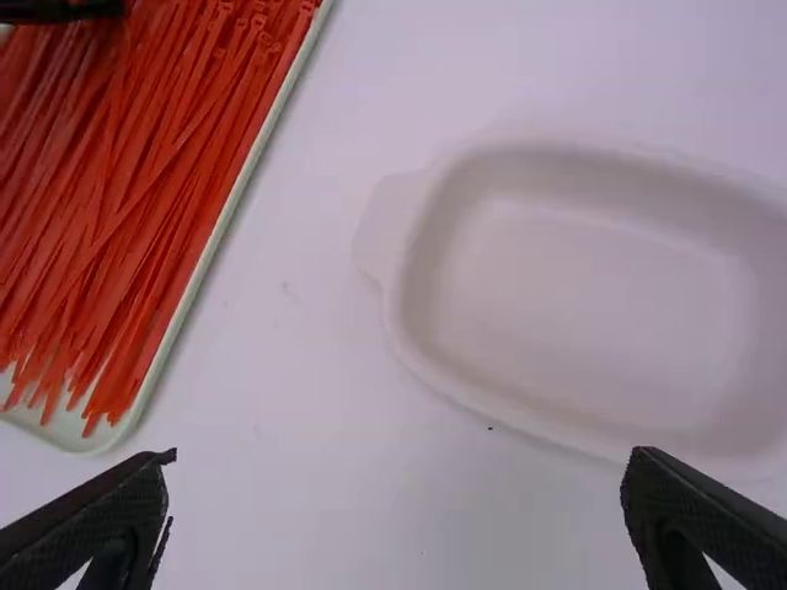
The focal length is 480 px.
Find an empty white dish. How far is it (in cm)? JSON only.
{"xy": [589, 296], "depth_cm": 25.6}
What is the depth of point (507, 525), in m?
0.235
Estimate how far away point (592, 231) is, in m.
0.265
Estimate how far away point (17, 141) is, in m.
0.350
